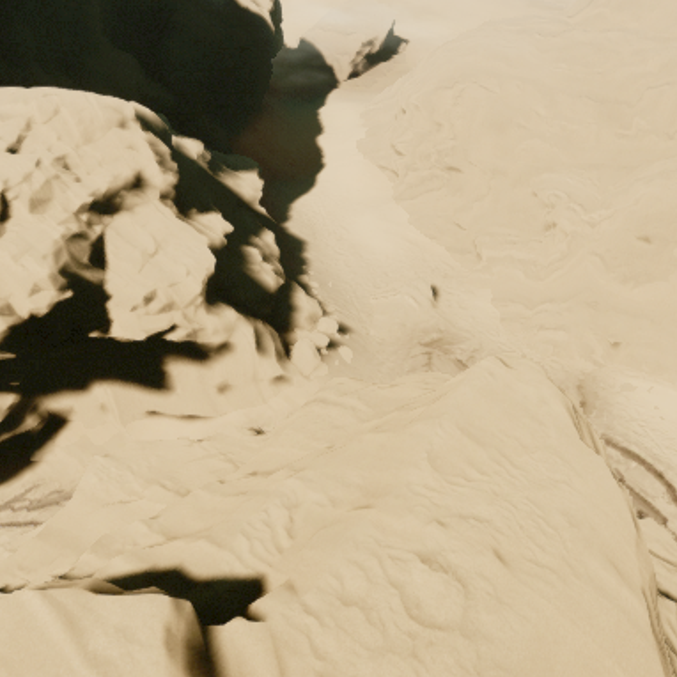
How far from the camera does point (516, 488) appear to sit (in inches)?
365

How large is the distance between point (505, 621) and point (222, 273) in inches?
737

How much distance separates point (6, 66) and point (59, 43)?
5.82 meters

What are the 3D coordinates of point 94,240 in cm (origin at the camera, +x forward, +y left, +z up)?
(1939, 845, 348)

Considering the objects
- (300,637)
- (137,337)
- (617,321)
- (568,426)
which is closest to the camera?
(300,637)

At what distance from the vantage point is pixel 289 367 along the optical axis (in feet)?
79.0

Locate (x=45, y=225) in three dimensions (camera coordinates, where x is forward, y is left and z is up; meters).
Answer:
(17.97, 9.45, 3.69)

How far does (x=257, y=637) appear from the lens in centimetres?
727

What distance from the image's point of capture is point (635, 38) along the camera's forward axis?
30.6 m

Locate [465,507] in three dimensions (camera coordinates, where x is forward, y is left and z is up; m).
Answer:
(8.84, -1.90, -2.49)

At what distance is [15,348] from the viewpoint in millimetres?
18001

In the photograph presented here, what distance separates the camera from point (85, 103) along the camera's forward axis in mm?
20478

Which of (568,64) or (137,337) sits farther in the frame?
(568,64)

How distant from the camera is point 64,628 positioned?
653 cm

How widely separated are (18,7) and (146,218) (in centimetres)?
1616

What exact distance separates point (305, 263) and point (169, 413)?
1368cm

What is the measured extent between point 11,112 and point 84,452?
1324cm

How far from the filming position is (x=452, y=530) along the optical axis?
27.8ft

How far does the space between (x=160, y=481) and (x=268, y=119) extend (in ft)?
125

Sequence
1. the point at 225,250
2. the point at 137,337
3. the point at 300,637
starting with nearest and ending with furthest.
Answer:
the point at 300,637
the point at 137,337
the point at 225,250

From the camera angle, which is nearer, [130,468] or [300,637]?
[300,637]

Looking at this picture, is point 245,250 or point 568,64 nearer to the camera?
point 245,250

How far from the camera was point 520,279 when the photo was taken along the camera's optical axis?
30833mm
